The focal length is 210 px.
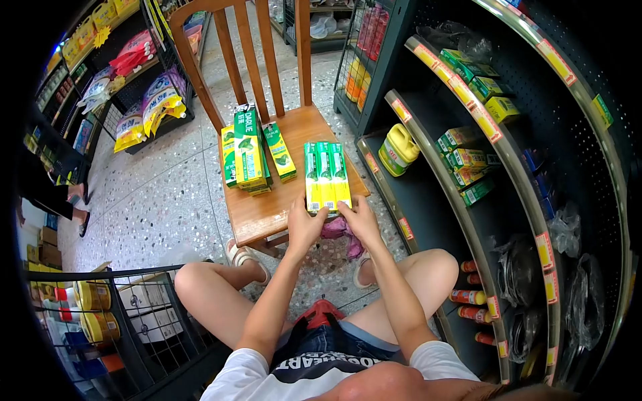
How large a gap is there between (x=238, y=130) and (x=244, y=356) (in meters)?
0.463

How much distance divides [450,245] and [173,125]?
1.744 metres

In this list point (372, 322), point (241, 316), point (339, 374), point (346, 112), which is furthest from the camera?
point (346, 112)

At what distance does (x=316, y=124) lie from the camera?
24.59 inches

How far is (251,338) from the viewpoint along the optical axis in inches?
11.99

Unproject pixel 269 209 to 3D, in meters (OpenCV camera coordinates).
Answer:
(-0.158, 0.015, 0.522)

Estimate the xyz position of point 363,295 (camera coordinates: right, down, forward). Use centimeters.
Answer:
(14.3, 40.4, 83.2)

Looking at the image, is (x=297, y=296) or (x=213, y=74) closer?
(x=297, y=296)

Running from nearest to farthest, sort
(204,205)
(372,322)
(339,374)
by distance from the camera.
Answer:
(339,374)
(372,322)
(204,205)

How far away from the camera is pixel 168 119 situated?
2.957 ft

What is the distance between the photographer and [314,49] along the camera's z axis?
1.335 metres

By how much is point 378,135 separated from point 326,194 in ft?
1.972

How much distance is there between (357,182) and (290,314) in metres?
0.637

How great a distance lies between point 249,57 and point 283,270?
19.92 inches

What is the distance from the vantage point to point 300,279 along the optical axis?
2.763 feet

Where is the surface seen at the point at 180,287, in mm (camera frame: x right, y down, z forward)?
(-350, 196, 357)

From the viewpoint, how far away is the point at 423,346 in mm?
263

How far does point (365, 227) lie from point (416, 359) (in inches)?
11.00

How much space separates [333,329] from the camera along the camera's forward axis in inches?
19.07

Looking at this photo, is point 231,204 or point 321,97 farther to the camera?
point 321,97

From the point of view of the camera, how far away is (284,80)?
4.045 ft

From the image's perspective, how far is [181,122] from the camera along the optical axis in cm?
101.0
